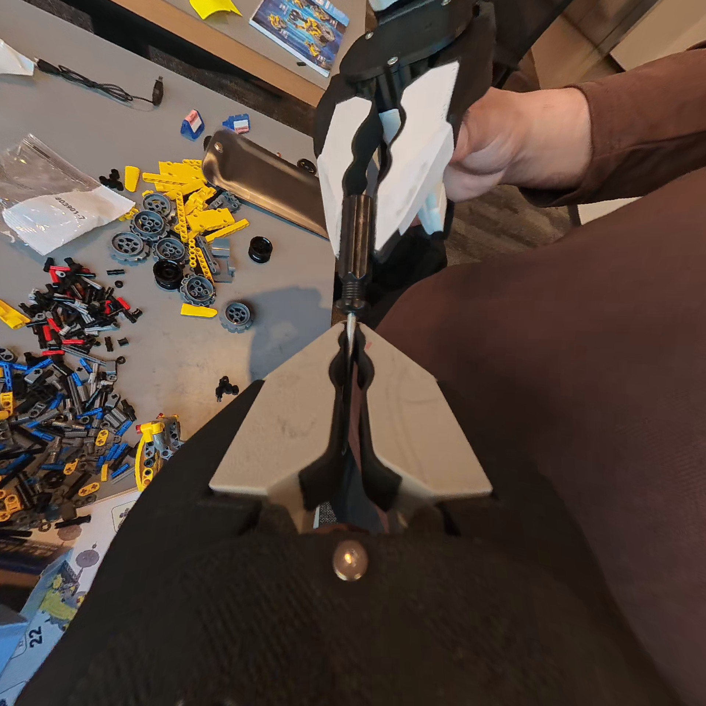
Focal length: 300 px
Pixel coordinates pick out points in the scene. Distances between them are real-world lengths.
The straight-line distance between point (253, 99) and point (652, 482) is 0.812 meters.
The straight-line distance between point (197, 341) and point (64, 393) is 0.129 meters.
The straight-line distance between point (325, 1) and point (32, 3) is 0.437 meters.
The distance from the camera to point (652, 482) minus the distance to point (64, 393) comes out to -0.159 meters.
